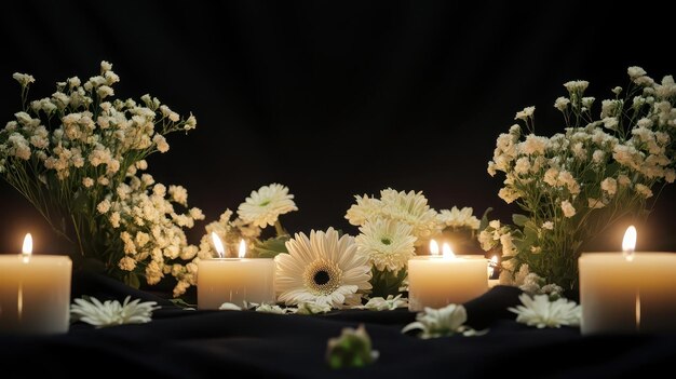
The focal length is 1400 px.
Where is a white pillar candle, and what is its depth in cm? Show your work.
Location: (234, 280)
Endpoints: (198, 281), (273, 279)
Apparent span = √((273 − 198)² + (281 − 279)²) = 75 px
Physical span ≈ 7.3 cm
Depth = focal length × physical span / apparent span = 1400 × 7.3 / 75 = 136.3 cm
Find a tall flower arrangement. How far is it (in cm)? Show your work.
Location: (581, 175)
Endpoints: (503, 281), (670, 76)
Apparent span = √((670 − 503)² + (281 − 76)²) = 264 px
Physical span ≈ 25.5 cm
Depth = focal length × physical span / apparent span = 1400 × 25.5 / 264 = 135.2 cm
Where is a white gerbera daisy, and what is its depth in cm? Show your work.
Location: (322, 270)
Endpoints: (276, 270), (369, 269)
Apparent span = √((369 − 276)² + (270 − 269)²) = 93 px
Physical span ≈ 9.4 cm
Depth = focal length × physical span / apparent span = 1400 × 9.4 / 93 = 141.5 cm
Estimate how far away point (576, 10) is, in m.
1.637
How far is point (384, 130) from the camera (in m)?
1.680
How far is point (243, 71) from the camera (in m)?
1.687
